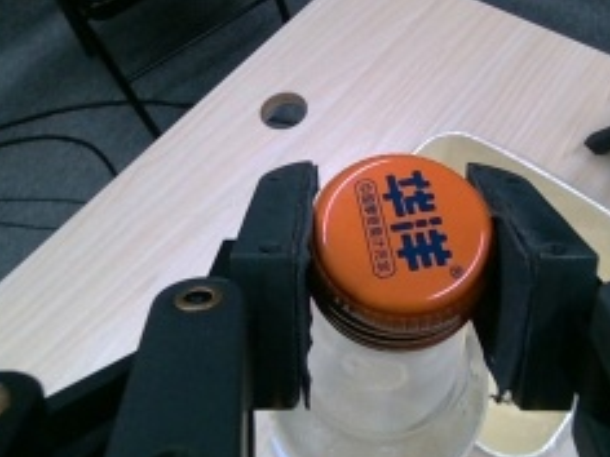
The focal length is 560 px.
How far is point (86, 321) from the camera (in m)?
0.48
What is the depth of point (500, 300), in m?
0.09
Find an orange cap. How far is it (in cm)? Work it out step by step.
Location: (401, 223)
Opposite edges: (401, 156), (401, 347)
Apparent size = 347 − 156 = 191 px
Real size ≈ 3.1 cm
Distance from the camera = focal length × real size / apparent size = 560 × 3.1 / 191 = 9.1 cm
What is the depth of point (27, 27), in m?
1.69
